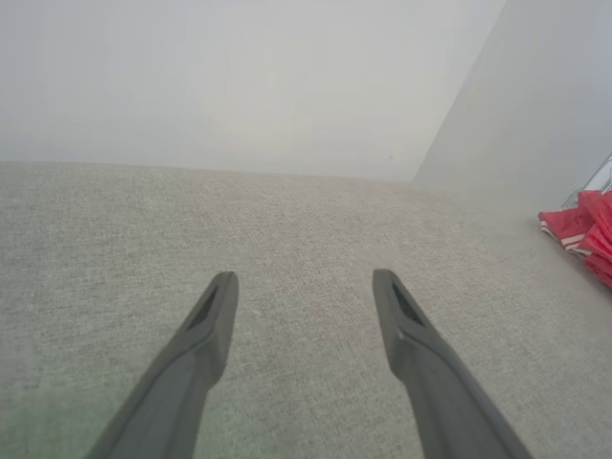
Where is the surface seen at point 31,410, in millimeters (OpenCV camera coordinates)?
(-97, 64, 120)

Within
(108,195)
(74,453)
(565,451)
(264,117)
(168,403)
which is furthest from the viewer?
(264,117)

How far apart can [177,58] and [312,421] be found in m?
0.40

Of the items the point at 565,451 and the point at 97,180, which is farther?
the point at 97,180

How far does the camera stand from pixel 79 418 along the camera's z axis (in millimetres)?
122

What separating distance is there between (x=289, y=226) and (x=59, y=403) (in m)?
0.17

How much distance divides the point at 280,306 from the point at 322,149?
42.3 cm

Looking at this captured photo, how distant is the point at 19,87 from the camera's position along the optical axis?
0.34 m

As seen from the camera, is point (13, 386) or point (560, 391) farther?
point (560, 391)

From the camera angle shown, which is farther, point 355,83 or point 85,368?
point 355,83

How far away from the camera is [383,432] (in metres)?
0.15

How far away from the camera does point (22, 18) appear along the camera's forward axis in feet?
1.02

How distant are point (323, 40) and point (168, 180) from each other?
0.31 meters

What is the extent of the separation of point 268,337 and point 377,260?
10.7 cm

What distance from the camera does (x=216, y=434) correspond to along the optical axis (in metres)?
0.13

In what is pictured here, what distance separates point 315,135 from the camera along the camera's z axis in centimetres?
54.7

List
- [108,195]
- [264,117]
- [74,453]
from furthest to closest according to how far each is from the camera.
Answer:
[264,117] > [108,195] > [74,453]

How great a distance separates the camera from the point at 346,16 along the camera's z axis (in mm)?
450

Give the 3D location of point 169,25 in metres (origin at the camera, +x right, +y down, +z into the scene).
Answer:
(-0.150, -0.225, 0.369)

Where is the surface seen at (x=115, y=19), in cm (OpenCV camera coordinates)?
(-19.8, -21.8, 34.5)

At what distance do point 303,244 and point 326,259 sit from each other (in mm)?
21

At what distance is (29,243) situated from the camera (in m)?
0.18

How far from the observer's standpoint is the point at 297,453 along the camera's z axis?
132 mm
